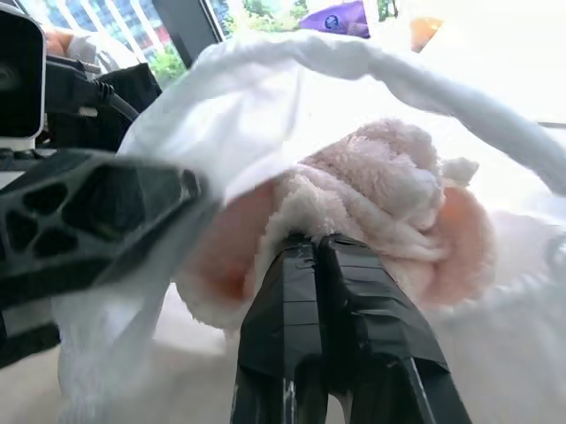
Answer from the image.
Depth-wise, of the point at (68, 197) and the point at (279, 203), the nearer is the point at (68, 197).
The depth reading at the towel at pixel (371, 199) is 10 centimetres.
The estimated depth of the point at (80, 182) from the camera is 8 centimetres.
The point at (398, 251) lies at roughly 10 centimetres from the camera.
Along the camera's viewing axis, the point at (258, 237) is 10 centimetres out.
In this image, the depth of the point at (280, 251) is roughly 9 centimetres.
